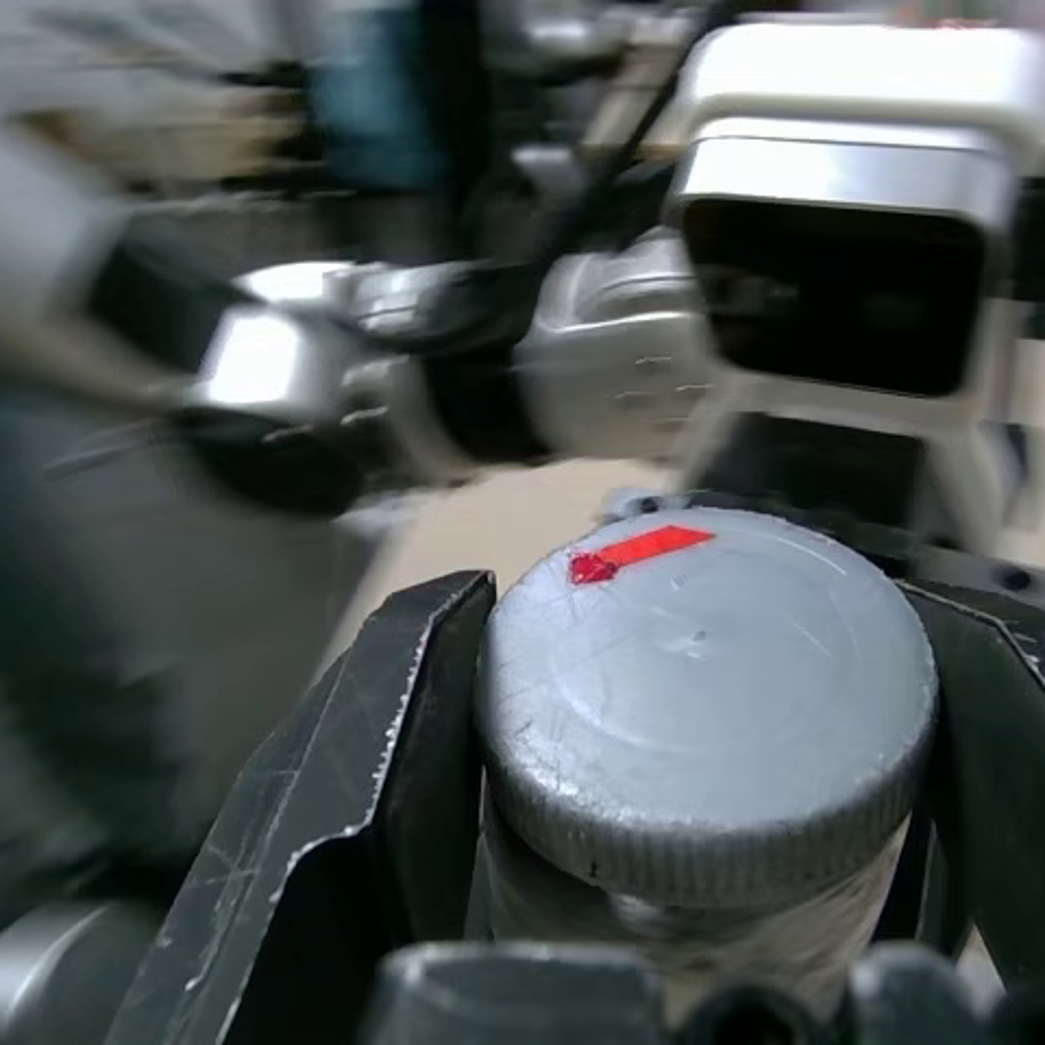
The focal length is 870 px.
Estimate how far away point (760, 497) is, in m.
0.14
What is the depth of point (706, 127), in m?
0.11
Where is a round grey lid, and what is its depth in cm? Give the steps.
Location: (706, 712)
Edge pixels: (477, 707), (932, 707)
Size in pixels = 932 − 477 = 455 px
Physical size ≈ 4.2 cm
Distance = focal length × physical size ÷ size in pixels = 870 × 4.2 ÷ 455 = 8.0 cm
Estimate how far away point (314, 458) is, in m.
0.26
